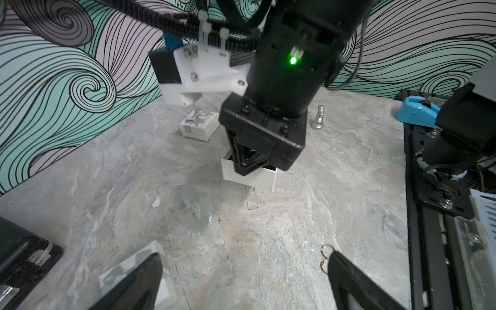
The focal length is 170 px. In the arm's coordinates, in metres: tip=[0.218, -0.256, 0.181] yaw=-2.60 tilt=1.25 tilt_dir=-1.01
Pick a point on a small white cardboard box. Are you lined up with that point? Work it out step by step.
Small white cardboard box: at (260, 179)
Going straight down, the gripper lands at: (255, 304)
Offset right in the picture ≈ 0.015 m
Offset up in the picture ≈ 0.103 m
Picture right, in the arm's axes = (cos(yaw), sin(yaw)) = (cos(-2.60), sin(-2.60)) = (-0.857, -0.516)
Picture up, in the arm's axes = (-sin(yaw), cos(yaw)) = (0.516, -0.857)
Move = offset right × picture right + offset up × picture up = 0.015 × (-0.857, -0.516) + 0.103 × (0.516, -0.857) = (0.040, -0.096) m
Target = tip + move = (0.218, -0.256) + (0.040, -0.096) = (0.258, -0.352) m
Length of the move = √(0.040² + (-0.096)²) = 0.104 m
Lined up (within 0.02 m)? 0.104 ≥ 0.02, so no
